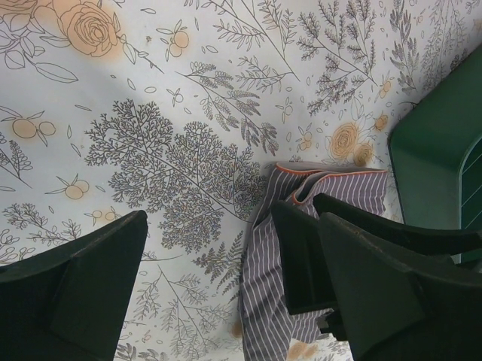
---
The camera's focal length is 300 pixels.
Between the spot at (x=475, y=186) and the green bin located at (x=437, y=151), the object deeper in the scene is the spot at (x=475, y=186).
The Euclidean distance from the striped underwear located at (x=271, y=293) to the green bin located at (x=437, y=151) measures 22.1 cm.
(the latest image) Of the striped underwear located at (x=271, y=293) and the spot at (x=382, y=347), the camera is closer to the spot at (x=382, y=347).
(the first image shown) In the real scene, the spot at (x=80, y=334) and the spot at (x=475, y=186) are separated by 43.3 cm, point to point.
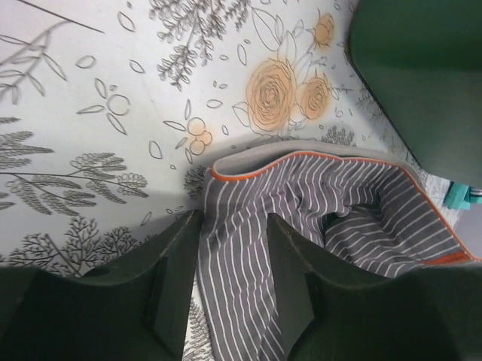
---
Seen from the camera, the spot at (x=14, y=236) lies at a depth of 10.2 cm.
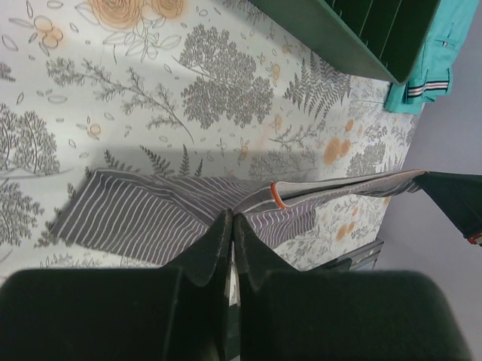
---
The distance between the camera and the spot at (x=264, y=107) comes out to 33.6 cm.
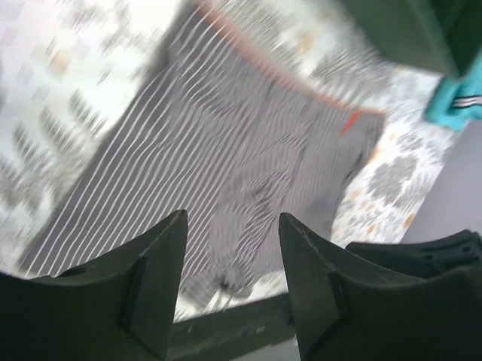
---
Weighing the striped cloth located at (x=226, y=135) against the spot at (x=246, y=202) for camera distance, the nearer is the striped cloth located at (x=226, y=135).
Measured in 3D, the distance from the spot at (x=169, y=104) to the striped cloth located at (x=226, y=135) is 6.1 cm.
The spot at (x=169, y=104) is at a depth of 21.9 cm.
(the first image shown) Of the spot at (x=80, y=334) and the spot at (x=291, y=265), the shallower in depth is the spot at (x=80, y=334).
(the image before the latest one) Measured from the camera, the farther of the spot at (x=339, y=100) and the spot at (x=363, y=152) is the spot at (x=363, y=152).
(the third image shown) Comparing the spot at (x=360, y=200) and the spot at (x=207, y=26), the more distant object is the spot at (x=360, y=200).
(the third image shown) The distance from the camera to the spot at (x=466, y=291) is 69.3 cm.
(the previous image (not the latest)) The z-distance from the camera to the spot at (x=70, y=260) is 24.3 cm.
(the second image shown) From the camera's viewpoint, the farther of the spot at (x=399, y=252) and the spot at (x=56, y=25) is the spot at (x=399, y=252).
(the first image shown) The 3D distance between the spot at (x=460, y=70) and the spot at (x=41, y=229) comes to 44.1 cm.
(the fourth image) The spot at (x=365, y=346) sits 5.7 cm from the camera.
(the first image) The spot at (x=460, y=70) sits 33.4 cm from the camera.
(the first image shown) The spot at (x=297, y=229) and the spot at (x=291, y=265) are 2.7 cm apart.
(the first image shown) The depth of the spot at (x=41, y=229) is 19.2 cm.
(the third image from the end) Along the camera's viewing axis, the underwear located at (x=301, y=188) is 18.9 cm out.
